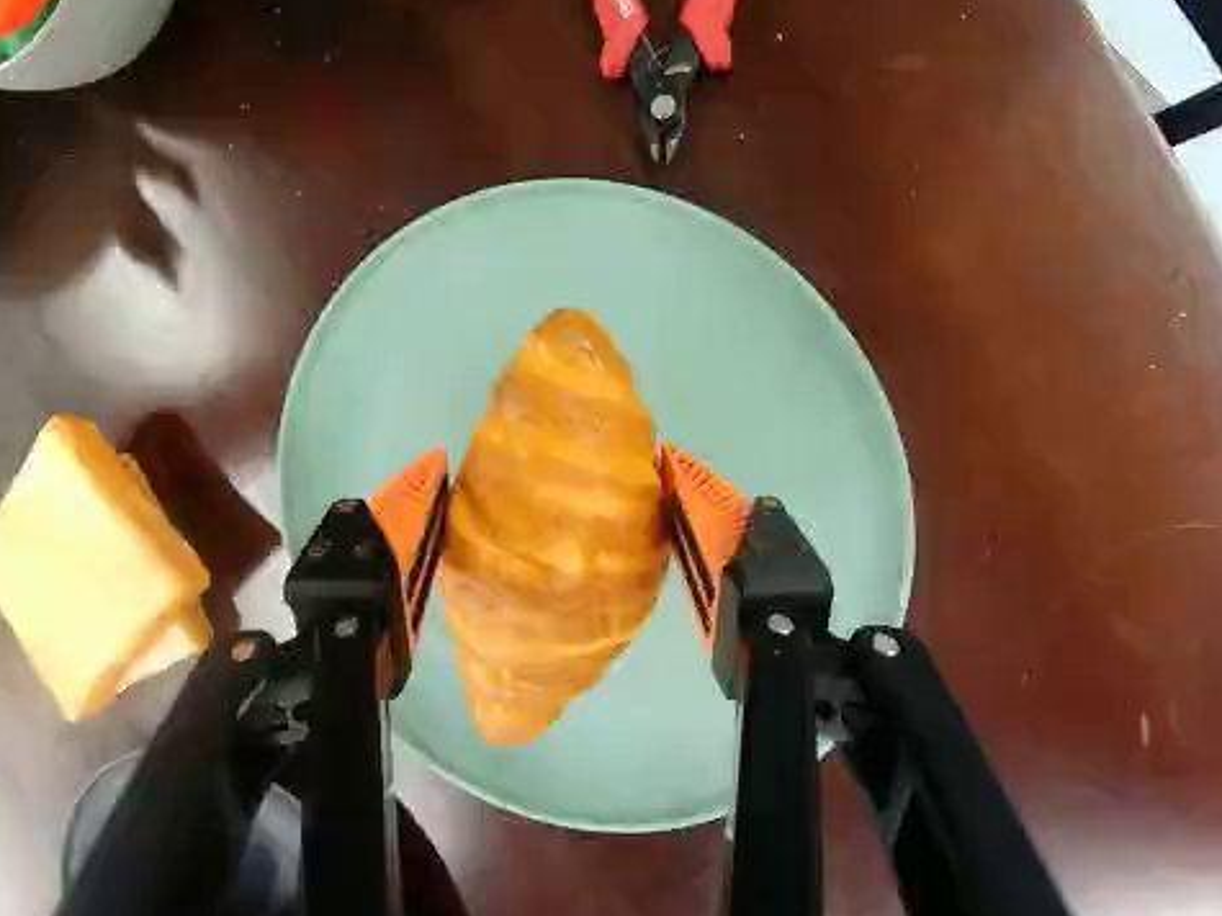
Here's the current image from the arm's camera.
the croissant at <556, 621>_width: 6.1 cm
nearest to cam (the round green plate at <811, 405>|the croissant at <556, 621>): the croissant
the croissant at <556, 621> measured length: 12.9 cm
